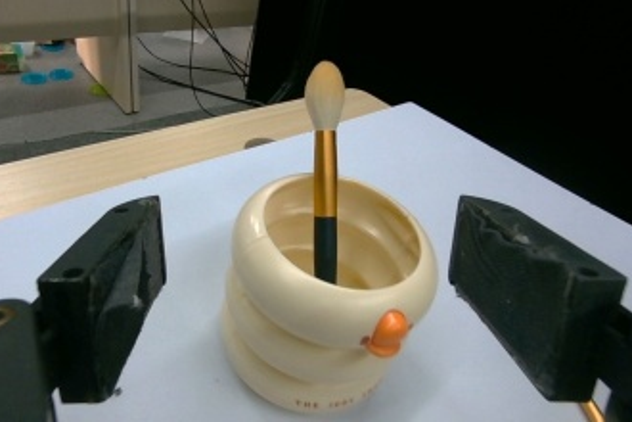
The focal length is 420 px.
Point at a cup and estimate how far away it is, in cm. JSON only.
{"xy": [313, 330], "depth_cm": 17.6}
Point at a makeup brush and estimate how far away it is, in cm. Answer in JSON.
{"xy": [324, 81], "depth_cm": 21.6}
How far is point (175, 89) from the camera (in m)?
1.981
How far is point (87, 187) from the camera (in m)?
0.375
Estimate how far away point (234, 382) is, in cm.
23.7
